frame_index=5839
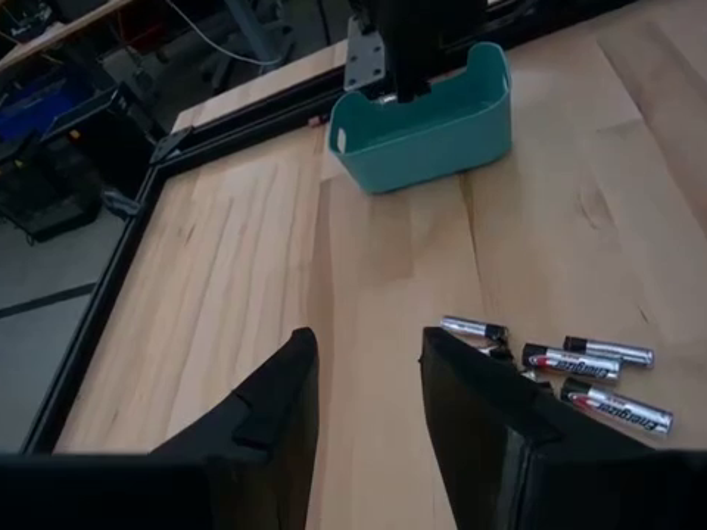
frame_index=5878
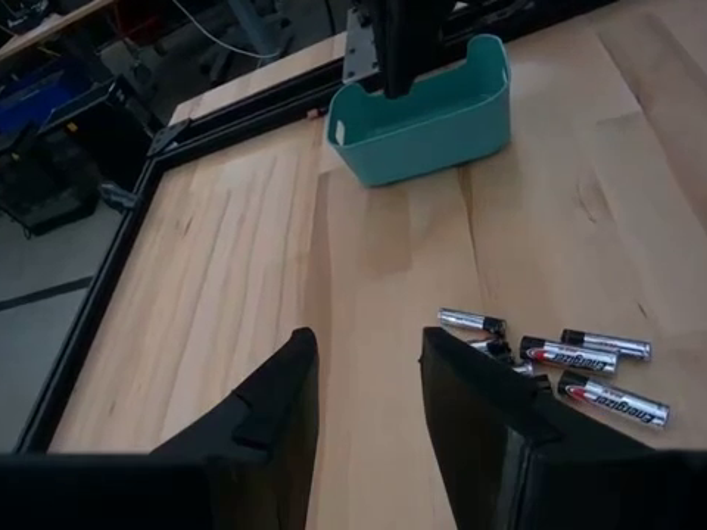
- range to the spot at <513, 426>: 0.2 ft
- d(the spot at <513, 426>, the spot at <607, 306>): 0.9 ft
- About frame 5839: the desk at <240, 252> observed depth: 1.6 ft
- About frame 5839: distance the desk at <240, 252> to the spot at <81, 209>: 8.3 ft
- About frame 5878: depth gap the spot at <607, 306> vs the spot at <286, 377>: 0.7 ft
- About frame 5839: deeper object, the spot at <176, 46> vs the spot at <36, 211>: the spot at <176, 46>
